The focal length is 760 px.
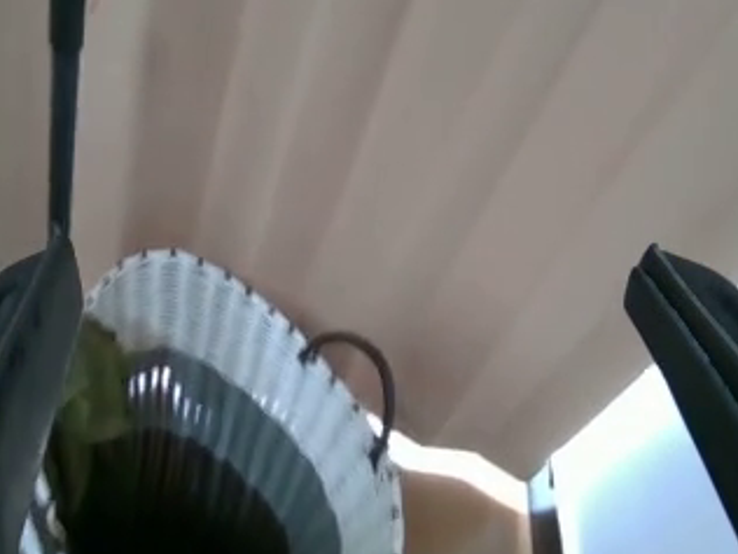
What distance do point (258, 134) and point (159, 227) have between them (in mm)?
208

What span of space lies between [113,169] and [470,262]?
1.617ft

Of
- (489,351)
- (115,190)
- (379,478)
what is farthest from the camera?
(489,351)

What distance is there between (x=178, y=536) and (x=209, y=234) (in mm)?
424

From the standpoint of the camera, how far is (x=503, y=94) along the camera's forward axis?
0.874 m

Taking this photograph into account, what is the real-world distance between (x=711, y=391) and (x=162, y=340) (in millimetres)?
838

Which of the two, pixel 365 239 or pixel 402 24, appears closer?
pixel 402 24

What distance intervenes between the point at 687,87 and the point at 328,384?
49.6 cm

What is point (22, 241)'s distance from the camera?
1.017 metres

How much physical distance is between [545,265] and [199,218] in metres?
0.466

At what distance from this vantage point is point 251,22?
30.92 inches

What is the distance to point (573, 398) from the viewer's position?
123.7 cm

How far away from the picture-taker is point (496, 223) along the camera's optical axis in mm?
1015

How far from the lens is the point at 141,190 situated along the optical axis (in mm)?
951

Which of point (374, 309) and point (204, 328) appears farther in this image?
point (374, 309)

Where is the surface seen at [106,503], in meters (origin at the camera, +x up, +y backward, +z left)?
(-0.307, -0.988, 0.356)

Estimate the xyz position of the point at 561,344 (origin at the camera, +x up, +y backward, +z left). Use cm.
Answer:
(-10.2, -115.4, -28.2)

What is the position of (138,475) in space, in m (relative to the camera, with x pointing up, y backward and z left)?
(-0.277, -1.026, 0.322)

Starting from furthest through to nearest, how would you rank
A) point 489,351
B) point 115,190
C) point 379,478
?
point 489,351, point 115,190, point 379,478

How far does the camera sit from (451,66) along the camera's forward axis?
0.846m

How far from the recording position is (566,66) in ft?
2.766

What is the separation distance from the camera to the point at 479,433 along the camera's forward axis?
133.4 centimetres

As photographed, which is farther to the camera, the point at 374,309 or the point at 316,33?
the point at 374,309
